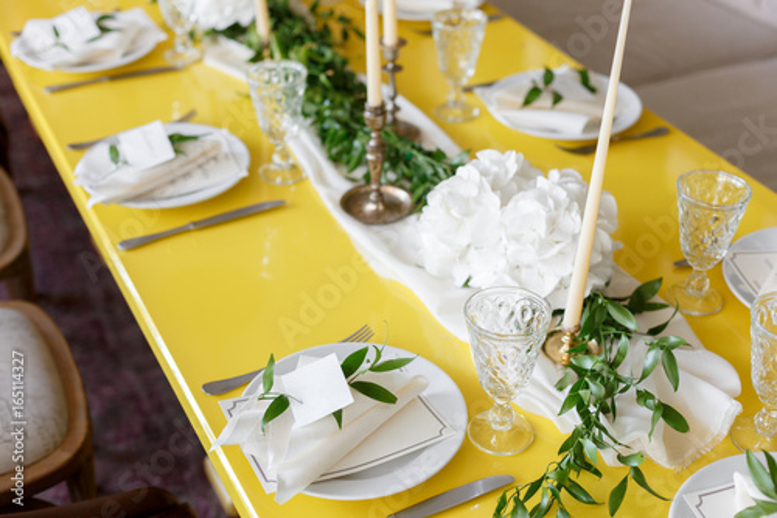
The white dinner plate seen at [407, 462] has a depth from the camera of 125 centimetres.
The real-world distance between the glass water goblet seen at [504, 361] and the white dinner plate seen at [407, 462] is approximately 14 centimetres.
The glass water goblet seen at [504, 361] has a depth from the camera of 125 centimetres.
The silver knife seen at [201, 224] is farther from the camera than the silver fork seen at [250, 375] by 26 centimetres.
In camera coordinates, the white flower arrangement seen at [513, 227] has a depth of 140 centimetres.
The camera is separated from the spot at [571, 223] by 140 centimetres.
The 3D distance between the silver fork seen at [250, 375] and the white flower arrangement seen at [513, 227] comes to 34 centimetres.
